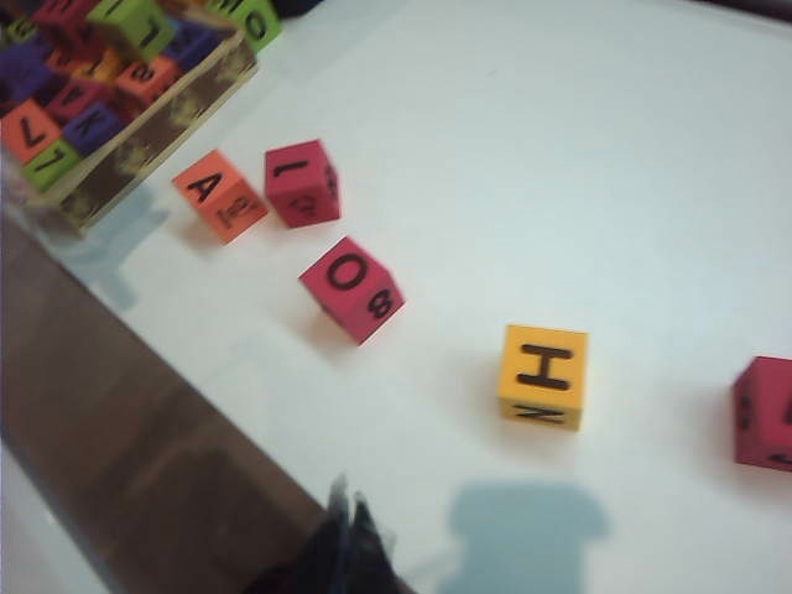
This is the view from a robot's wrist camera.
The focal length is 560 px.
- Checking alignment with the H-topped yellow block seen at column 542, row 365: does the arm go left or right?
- Right!
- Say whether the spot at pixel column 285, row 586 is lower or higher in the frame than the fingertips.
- In the frame, the spot at pixel column 285, row 586 appears lower than the fingertips.
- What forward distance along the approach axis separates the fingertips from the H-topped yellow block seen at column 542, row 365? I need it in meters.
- The H-topped yellow block seen at column 542, row 365 is 0.207 m ahead.
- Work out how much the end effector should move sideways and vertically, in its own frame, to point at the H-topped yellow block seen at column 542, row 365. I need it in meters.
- The sideways and vertical offset from the gripper's axis to the H-topped yellow block seen at column 542, row 365 is 0.089 m right and 0.132 m down.
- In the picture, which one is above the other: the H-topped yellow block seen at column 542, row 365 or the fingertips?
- In the picture, the H-topped yellow block seen at column 542, row 365 is above the fingertips.
